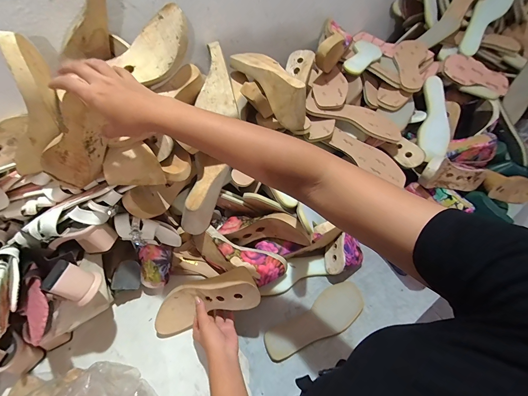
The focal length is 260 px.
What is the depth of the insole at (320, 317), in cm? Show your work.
Edges: (269, 357), (360, 291)
Physical span ~ 24.2 cm
Span in pixels = sqrt((360 - 269)**2 + (357 - 291)**2) = 112 px
Distance = focal length * physical span / span in pixels = 260 * 24.2 / 112 = 56.2 cm
